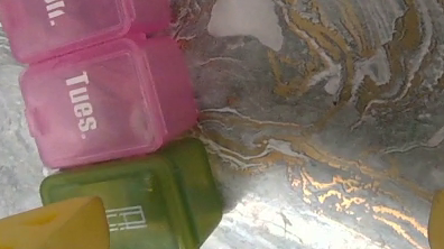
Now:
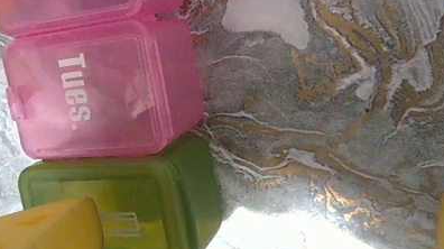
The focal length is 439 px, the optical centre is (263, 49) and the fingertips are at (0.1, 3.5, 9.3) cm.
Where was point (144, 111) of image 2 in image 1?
[140, 116]
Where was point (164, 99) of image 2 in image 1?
[157, 104]
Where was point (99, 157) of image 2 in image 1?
[106, 161]
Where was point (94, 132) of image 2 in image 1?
[100, 139]
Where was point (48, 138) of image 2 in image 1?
[62, 149]
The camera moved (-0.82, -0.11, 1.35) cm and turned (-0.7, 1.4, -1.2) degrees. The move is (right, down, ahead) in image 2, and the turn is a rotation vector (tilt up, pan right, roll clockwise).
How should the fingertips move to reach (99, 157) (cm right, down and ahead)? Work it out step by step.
Match in image 1: (106, 161)
Lens distortion: small
With the camera's turn undone = (106, 161) rotated by (0.7, -1.4, 1.2) degrees = (92, 153)
Shift in x = 92 − 99 = -7 px, too small to triangulate
Depth ≈ 9.5 cm
Right of the camera = (x − centre x) × depth ÷ focal length = (99 − 263) × 9.5 ÷ 439 = -3.5 cm
Down from the camera = (y − centre y) × depth ÷ focal length = (157 − 49) × 9.5 ÷ 439 = 2.3 cm
From the fingertips = (right, down, depth) − fingertips = (-3.5, 2.3, 9.5) − (0.1, 3.5, 9.3) = (-3.6, -1.2, 0.2) cm
Is that point where the fingertips would close? maybe
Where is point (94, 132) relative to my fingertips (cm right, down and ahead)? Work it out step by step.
Match in image 1: (100, 139)
Lens distortion: too large to triangulate
Depth ≈ 9.3 cm
Right of the camera = (x − centre x) × depth ÷ focal length = (94 − 263) × 9.3 ÷ 439 = -3.6 cm
Down from the camera = (y − centre y) × depth ÷ focal length = (132 − 49) × 9.3 ÷ 439 = 1.8 cm
From the fingertips = (right, down, depth) − fingertips = (-3.6, 1.8, 9.3) − (0.1, 3.5, 9.3) = (-3.7, -1.7, 0.0) cm
Is that point where the fingertips would close? maybe
